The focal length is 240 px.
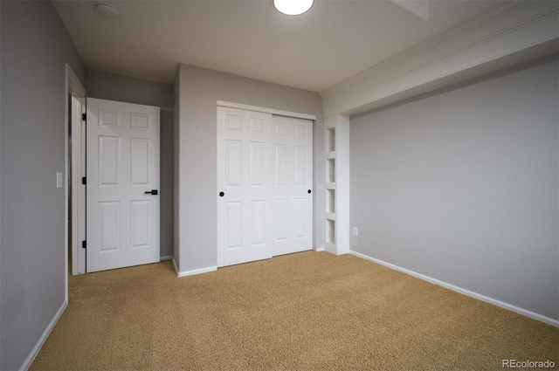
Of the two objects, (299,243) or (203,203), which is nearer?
(203,203)

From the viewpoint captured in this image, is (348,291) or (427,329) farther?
(348,291)

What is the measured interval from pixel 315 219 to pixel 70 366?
295cm

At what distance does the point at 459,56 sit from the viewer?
6.80 ft

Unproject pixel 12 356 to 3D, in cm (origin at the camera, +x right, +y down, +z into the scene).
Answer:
(-137, 88, 121)

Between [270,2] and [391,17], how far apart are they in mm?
1014

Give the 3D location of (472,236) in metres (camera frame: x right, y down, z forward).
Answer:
(1.82, 0.48, 2.23)

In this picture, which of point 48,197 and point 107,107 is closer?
point 48,197

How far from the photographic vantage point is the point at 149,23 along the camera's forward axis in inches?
78.7

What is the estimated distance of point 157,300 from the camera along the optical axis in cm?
213

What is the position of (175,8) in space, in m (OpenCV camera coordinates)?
(-0.81, -1.38, 1.84)

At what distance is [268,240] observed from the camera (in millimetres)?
3289

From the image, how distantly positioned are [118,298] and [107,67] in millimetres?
2579

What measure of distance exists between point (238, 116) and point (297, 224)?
178 cm

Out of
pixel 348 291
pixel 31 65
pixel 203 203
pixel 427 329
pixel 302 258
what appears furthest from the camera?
pixel 302 258

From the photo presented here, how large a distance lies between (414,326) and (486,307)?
82 centimetres

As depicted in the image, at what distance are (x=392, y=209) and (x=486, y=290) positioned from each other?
45.0 inches

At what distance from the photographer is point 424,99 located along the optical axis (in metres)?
2.61

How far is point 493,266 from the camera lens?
82.3 inches

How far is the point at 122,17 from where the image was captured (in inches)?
76.3

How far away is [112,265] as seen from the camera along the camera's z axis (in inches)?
112

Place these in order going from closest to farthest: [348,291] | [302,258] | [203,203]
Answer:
[348,291] < [203,203] < [302,258]

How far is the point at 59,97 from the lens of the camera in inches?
75.2
